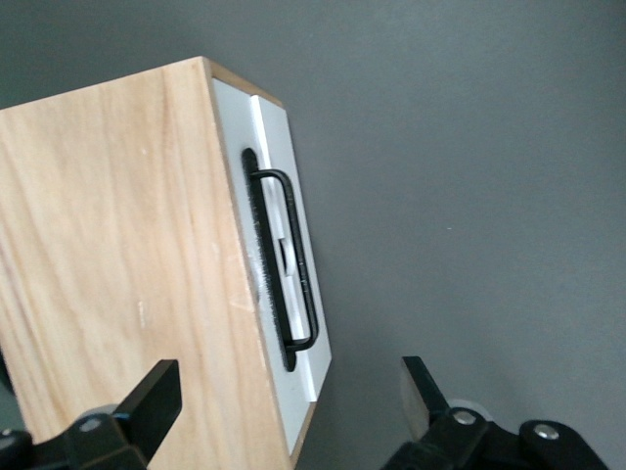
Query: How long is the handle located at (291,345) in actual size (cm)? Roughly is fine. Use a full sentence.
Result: The estimated length of the handle located at (291,345) is 17 centimeters.
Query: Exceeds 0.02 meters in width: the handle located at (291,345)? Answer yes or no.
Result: yes
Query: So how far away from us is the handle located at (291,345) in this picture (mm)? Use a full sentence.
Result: The estimated depth of the handle located at (291,345) from the camera is 354 millimeters.
